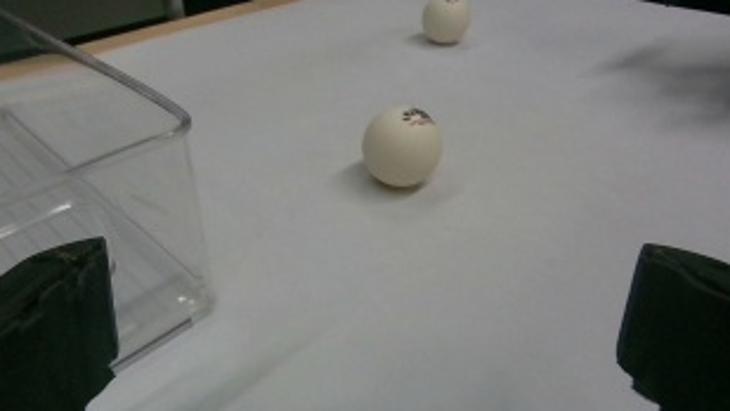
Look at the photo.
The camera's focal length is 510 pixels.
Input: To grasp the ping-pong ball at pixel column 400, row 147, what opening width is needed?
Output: Best guess: 3.8 centimeters.
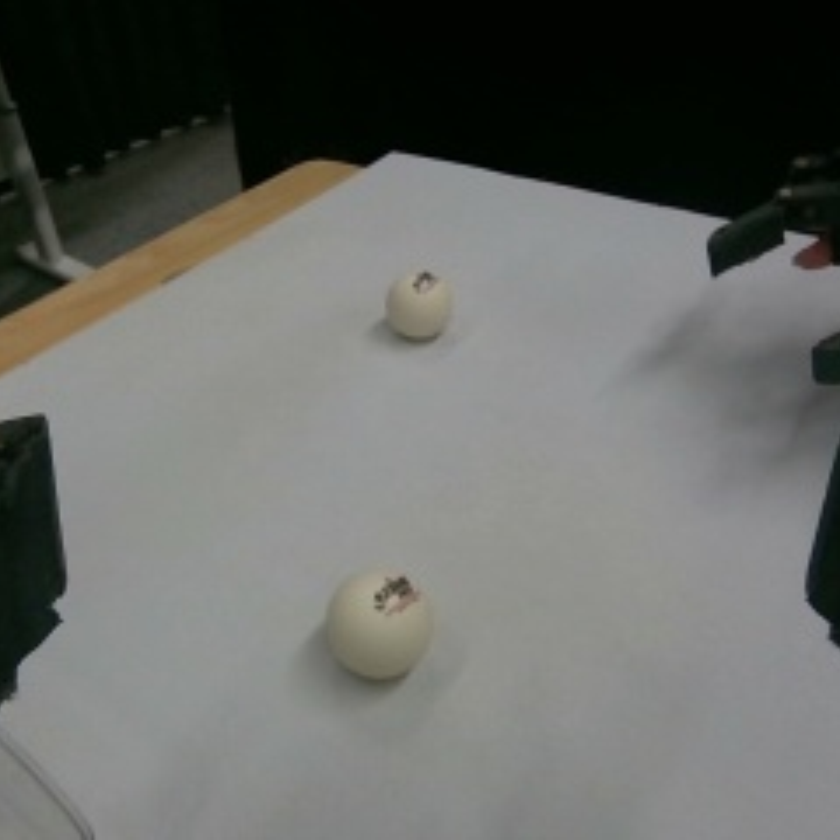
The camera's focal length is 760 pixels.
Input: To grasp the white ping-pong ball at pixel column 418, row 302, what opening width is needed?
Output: Best guess: 3.7 centimeters.
